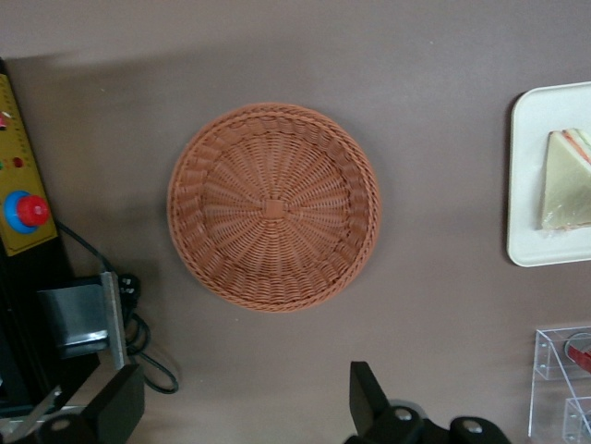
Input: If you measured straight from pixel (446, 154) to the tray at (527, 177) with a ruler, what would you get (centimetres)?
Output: 12.9 cm.
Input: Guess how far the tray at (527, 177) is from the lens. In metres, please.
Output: 0.530 m.
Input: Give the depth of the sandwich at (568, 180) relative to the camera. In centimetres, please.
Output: 50.5 cm.
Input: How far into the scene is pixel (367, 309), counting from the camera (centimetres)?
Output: 58.6 cm.
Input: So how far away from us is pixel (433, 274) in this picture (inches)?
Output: 22.5 in.
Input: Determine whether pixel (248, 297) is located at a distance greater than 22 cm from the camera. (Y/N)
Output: Y.
